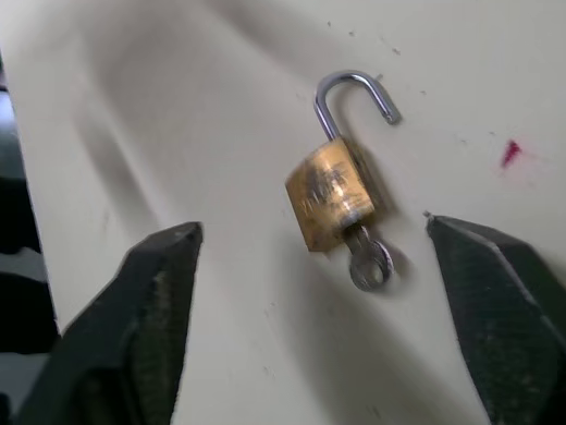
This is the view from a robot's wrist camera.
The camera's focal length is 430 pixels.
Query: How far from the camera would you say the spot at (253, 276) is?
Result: Along the camera's viewing axis, the spot at (253, 276) is 13.7 centimeters out.
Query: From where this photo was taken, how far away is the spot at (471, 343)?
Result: The estimated depth of the spot at (471, 343) from the camera is 8.2 centimeters.
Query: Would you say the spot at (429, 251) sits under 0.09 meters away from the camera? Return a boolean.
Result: false
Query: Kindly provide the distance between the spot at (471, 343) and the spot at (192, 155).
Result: Between the spot at (471, 343) and the spot at (192, 155), the distance is 12.2 centimeters.
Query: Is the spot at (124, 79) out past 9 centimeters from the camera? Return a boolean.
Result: true
